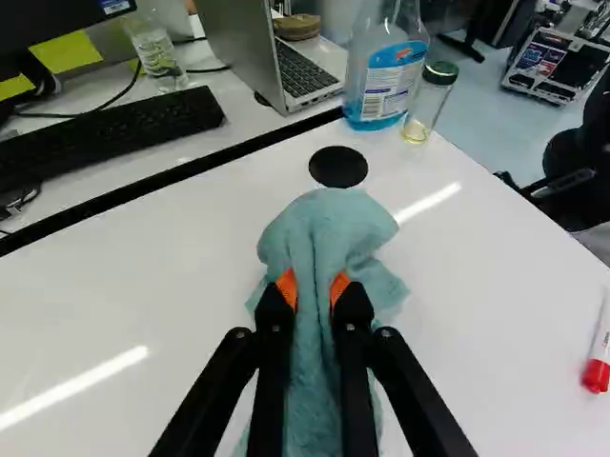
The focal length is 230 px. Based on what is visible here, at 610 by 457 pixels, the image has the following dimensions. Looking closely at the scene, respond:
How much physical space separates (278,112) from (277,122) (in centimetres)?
2.7

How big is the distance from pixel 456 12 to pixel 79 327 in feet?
12.18

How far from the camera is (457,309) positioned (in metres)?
0.24

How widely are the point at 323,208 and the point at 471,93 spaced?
2.44 m

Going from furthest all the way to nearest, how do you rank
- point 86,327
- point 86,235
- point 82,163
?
point 82,163 > point 86,235 > point 86,327

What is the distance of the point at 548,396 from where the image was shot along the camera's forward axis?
0.20 metres

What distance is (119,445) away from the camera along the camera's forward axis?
18.5cm

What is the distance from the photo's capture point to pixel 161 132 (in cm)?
35.7

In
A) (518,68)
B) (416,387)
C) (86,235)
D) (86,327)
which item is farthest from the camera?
(518,68)

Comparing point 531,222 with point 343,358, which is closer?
point 343,358

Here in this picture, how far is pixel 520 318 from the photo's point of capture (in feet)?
0.78

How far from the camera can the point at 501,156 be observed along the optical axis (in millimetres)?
1478

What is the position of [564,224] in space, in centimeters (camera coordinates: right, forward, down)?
(85.9, 75.5, -4.5)

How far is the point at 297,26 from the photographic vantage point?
0.49 m

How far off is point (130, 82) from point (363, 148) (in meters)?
0.50

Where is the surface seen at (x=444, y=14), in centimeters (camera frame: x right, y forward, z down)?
(137.2, 230.2, -233.3)

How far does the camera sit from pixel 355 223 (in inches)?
6.21

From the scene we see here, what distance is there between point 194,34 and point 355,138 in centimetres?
53.5

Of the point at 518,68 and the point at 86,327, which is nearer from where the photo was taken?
the point at 86,327

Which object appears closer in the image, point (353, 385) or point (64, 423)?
point (353, 385)

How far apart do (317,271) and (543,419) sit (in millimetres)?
256

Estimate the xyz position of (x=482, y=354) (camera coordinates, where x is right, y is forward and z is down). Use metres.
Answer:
(0.167, 0.221, 0.116)

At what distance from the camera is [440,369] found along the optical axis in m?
0.21
